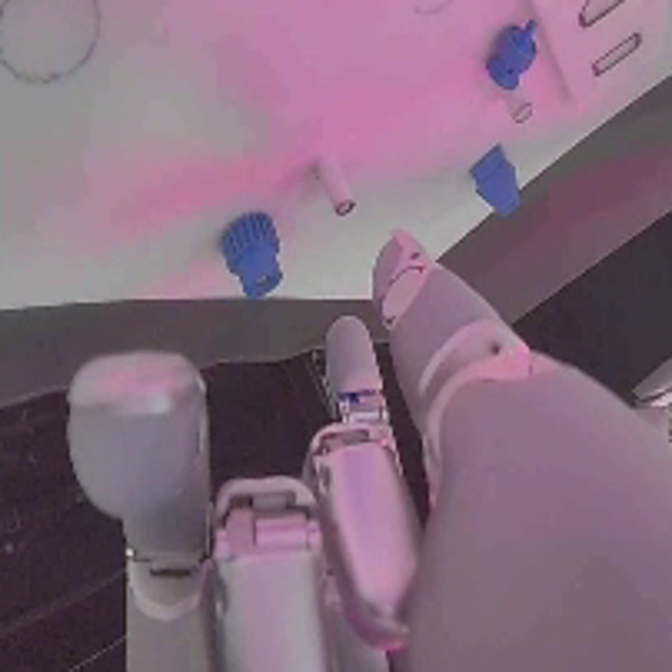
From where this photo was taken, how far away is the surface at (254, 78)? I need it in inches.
5.0 inches

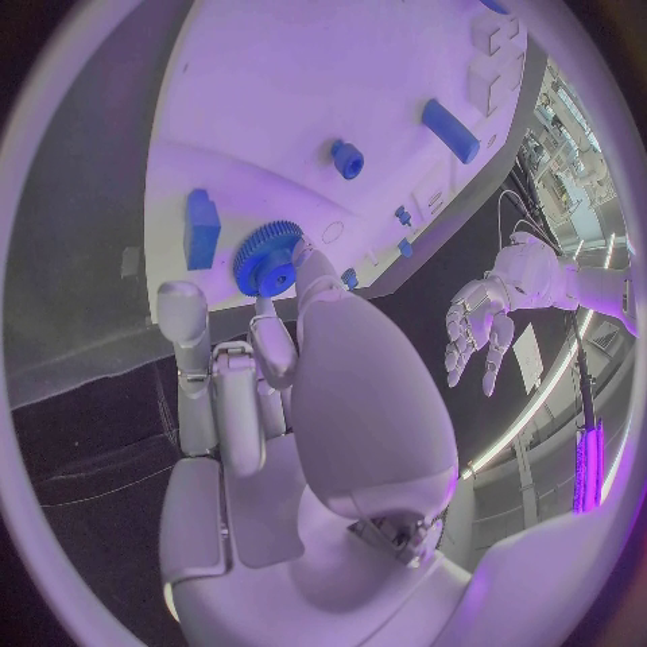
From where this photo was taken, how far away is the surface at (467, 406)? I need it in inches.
30.9 inches

